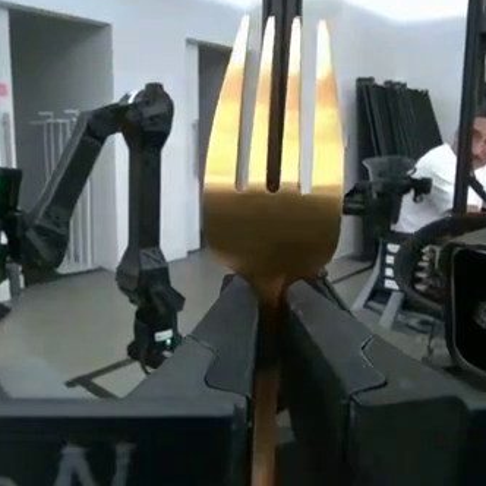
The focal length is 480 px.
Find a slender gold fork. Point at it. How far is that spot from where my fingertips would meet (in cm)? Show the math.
Where the fingertips would meet: at (276, 302), depth ≈ 10.9 cm
Slender gold fork: at (270, 229), depth ≈ 9.2 cm
Ahead = object depth - fingertip depth = 9.2 - 10.9 = -1.7 cm
Right of the fingertips ≈ -0.3 cm
Down from the fingertips ≈ -1.7 cm
Straight-line distance = √(ahead² + right² + down²) = √((-1.7)² + (-0.3)² + (-1.7)²) = 2.4 cm
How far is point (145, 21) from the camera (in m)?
3.700
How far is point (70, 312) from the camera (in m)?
3.179
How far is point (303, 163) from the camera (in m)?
0.092
